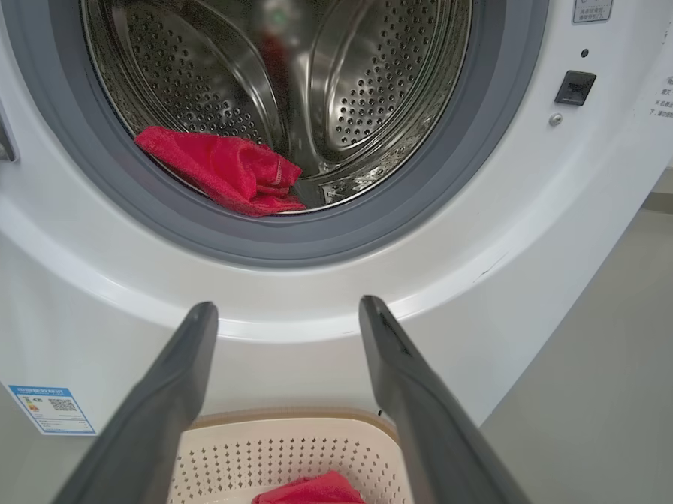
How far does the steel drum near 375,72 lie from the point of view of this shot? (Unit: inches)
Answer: 19.6 in
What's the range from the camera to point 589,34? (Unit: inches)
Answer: 9.0 in
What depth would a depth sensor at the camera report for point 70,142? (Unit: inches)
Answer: 8.7 in
